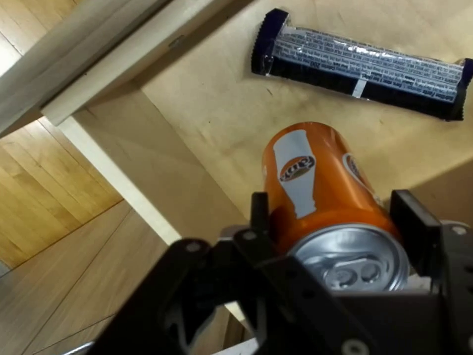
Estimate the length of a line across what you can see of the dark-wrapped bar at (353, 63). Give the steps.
Actual size ≈ 15.1 cm
Edges: (256, 38), (465, 93)
Size in the image = √((465 - 256)² + (93 - 38)²) = 216 px
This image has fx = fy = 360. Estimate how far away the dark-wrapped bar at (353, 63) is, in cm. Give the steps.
Depth = focal length · actual size / size in the image = 360 · 15.1 / 216 = 25.2 cm
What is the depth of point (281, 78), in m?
0.275
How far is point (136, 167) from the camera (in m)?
0.240
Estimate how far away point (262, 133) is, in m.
0.296
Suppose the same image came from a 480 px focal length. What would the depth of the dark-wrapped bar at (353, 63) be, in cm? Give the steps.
Depth = focal length · actual size / size in the image = 480 · 15.1 / 216 = 33.6 cm
